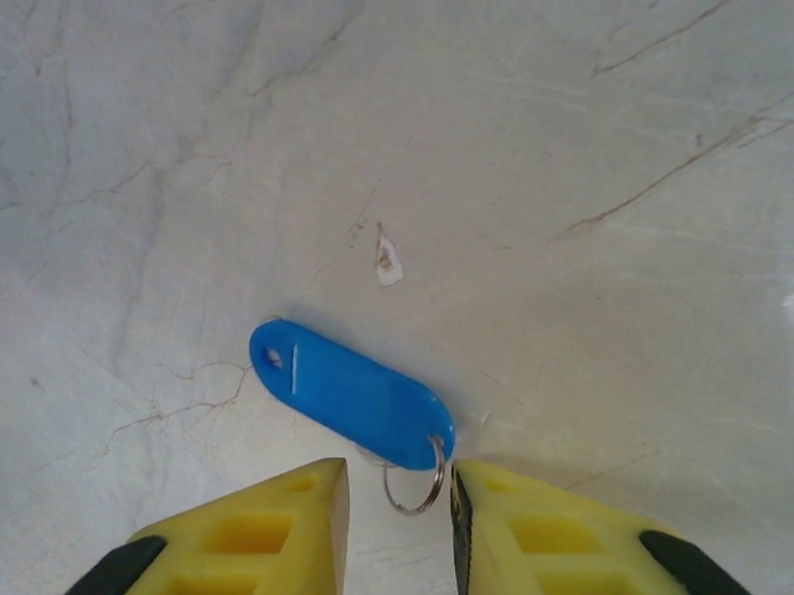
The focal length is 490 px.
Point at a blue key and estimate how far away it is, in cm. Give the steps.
Position in the image: (354, 397)
Edge pixels: (272, 319), (443, 476)
Span in the image = √((443 - 272)² + (476 - 319)²) = 232 px
True span ≈ 4.7 cm
Depth = focal length · true span / span in the image = 490 · 4.7 / 232 = 9.9 cm
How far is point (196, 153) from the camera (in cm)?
9.7
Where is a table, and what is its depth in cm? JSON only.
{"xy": [596, 186], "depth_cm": 7.1}
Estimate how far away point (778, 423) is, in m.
0.07
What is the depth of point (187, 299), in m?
0.11
